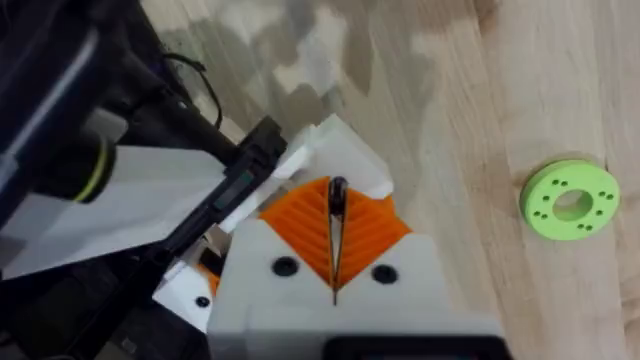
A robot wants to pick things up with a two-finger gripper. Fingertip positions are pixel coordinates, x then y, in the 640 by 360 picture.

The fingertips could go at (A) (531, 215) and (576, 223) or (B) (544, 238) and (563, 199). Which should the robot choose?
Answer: B

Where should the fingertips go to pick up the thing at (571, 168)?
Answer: [[522, 230], [565, 196]]

